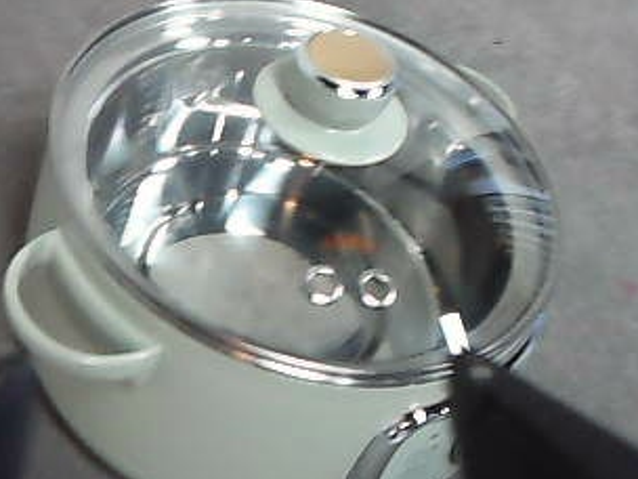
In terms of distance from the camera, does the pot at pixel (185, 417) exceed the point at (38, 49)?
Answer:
no
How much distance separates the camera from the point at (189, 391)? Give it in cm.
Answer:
roughly 36.9 centimetres
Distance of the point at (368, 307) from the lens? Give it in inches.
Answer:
roughly 21.3 inches
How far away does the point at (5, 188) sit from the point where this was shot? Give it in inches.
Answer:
roughly 21.8 inches
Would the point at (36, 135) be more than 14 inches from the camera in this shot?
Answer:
yes
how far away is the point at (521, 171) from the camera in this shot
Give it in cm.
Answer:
roughly 47.9 centimetres
